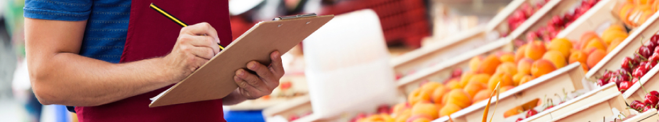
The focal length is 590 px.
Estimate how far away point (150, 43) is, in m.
1.162
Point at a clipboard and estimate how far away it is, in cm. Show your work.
Position in the image: (238, 58)
Opposite edges: (149, 106), (334, 15)
Size in the image = sqrt((334 - 149)^2 + (106 - 15)^2) = 206 px
Actual size ≈ 36.4 cm
Distance from the camera = focal length * actual size / size in the image = 590 * 36.4 / 206 = 104.3 cm
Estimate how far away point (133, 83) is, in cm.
107.9
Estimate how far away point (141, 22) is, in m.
1.142
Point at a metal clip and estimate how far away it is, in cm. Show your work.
Position in the image: (295, 16)
Opposite edges: (272, 19), (316, 14)
Size in the image = sqrt((316 - 272)^2 + (19 - 14)^2) = 44 px
Actual size ≈ 7.5 cm
Distance from the camera = focal length * actual size / size in the image = 590 * 7.5 / 44 = 100.6 cm
